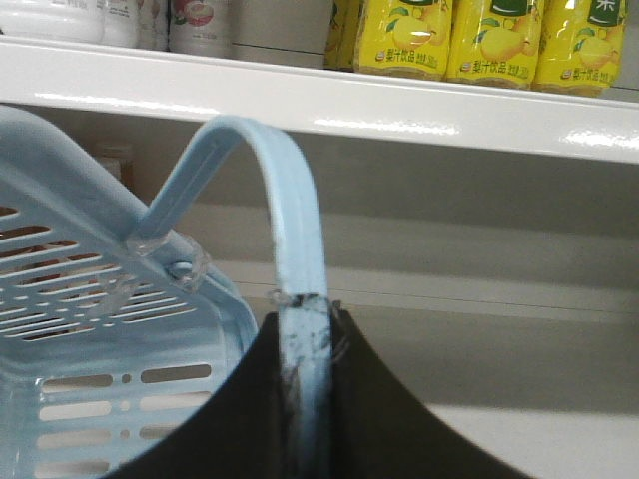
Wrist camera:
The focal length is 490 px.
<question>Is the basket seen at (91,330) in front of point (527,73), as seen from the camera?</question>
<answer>yes</answer>
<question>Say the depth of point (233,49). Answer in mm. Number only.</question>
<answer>552</answer>
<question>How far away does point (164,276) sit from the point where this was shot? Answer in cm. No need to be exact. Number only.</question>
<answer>22</answer>
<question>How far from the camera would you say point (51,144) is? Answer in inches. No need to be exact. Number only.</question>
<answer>5</answer>
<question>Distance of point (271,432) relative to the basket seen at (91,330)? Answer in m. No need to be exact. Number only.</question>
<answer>0.25</answer>
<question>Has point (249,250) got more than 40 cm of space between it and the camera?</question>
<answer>yes</answer>
